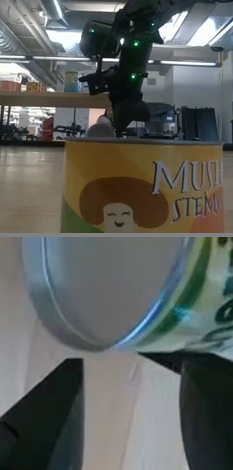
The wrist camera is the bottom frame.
Is point (153, 266) or is point (86, 426) the farther one from the camera?
Point (86, 426).
distance point (198, 461) and point (153, 266)
A rough figure will do.
0.04 meters.
Camera-to-point (140, 415) range? A rough figure will do.
0.18 meters.
Distance, point (101, 237) to point (140, 415)? A rough figure will do.
0.10 meters.
Between point (112, 264) and point (86, 426), how far is it? A rough figure will do.
0.09 meters.
So which is further, point (101, 237) or point (45, 433)?
Point (101, 237).
